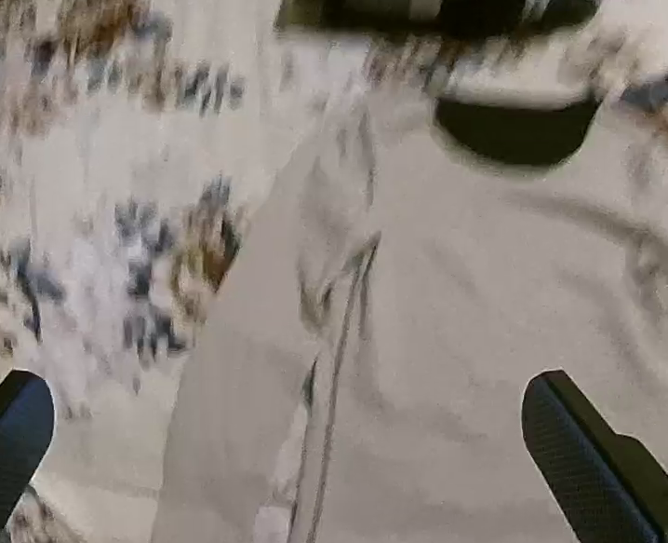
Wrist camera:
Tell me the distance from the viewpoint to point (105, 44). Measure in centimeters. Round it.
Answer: Maybe 67 cm.
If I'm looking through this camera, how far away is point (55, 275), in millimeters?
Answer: About 551 mm from the camera.
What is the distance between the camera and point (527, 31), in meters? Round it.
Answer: Somewhere near 0.59 m.
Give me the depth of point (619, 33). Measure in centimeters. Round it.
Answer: Its depth is about 58 cm.
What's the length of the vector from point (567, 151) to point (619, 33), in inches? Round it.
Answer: That's roughly 9 in.
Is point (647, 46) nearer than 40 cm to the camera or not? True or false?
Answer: false
